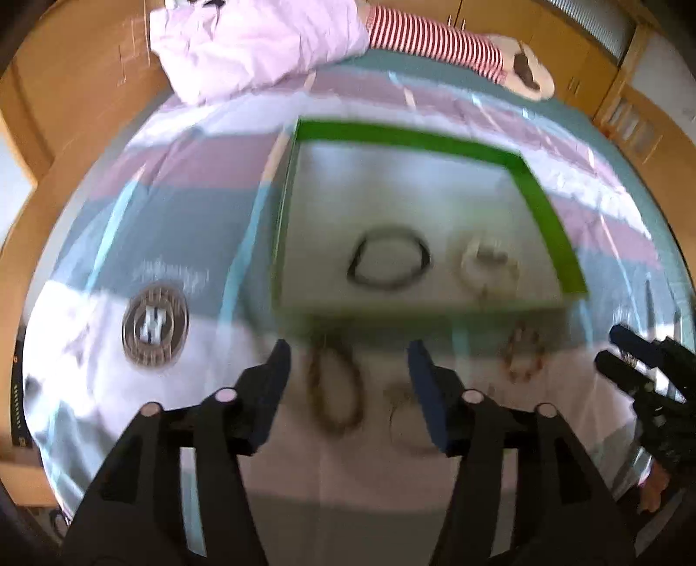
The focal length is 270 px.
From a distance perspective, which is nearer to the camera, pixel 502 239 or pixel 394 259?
pixel 394 259

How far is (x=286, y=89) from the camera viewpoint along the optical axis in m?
0.41

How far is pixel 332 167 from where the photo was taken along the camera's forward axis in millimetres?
298

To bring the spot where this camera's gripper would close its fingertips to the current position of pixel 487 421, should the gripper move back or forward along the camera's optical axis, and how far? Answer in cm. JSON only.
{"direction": "back", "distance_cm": 7.0}

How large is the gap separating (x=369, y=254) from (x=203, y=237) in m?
0.17

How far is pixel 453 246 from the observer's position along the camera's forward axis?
0.883 feet

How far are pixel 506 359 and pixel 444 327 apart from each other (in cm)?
8.1

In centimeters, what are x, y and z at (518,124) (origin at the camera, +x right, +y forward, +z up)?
(41.8, 47.7, 37.3)

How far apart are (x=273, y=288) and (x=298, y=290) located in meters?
0.08

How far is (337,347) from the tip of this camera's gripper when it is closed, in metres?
0.08

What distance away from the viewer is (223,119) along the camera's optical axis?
350mm

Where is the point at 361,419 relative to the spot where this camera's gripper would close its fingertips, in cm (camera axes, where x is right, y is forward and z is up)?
(1.1, 5.4, -7.4)

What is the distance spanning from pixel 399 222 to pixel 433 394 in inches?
8.70

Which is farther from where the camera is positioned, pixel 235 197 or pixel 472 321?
pixel 235 197

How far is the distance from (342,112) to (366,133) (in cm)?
17.1

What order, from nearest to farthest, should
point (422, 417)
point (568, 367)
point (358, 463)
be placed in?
point (358, 463), point (422, 417), point (568, 367)

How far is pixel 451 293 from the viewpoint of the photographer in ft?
0.79

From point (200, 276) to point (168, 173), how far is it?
18.3 cm

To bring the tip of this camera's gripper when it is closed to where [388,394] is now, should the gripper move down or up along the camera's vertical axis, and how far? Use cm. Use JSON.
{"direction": "down", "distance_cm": 5.8}

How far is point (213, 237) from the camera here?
0.25 metres

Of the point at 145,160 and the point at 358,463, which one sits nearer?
the point at 358,463

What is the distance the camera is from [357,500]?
0.15 metres

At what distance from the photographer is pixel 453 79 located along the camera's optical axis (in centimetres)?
56.4

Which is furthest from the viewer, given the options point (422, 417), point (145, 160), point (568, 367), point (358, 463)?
point (145, 160)

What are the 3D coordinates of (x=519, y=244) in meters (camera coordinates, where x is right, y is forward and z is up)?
(0.215, 0.283, 0.041)

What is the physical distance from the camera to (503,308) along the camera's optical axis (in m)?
0.17

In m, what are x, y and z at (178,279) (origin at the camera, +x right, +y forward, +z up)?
(-0.163, 0.221, -0.002)
